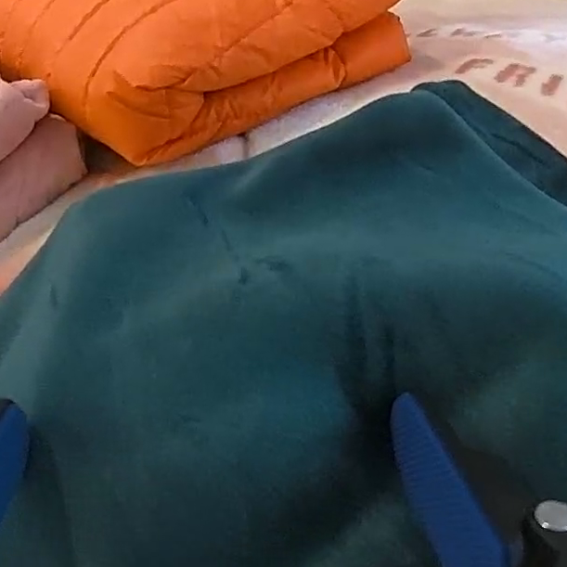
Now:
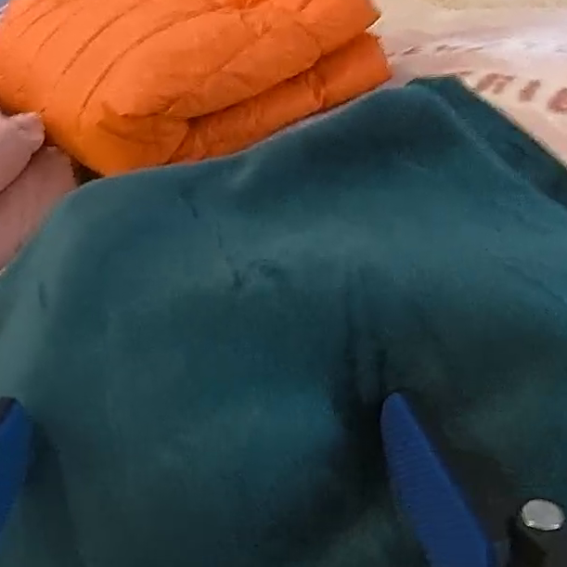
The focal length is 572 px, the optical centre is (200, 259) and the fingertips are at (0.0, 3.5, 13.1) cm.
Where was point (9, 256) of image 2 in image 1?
[11, 237]
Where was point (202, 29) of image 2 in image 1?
out of view
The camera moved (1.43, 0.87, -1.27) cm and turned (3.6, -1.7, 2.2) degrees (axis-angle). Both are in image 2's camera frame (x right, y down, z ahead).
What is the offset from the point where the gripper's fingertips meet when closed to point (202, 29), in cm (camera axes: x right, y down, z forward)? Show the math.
Same point in image 1: out of view, so can't triangulate
Estimated depth ≈ 33.2 cm
Right of the camera ≈ 0.1 cm
Down from the camera ≈ -14.2 cm
From the fingertips = (right, down, depth) - fingertips = (0.1, -14.2, 33.2) - (0.0, 3.5, 13.1) = (0.1, -17.7, 20.1) cm
Between the fingers? no
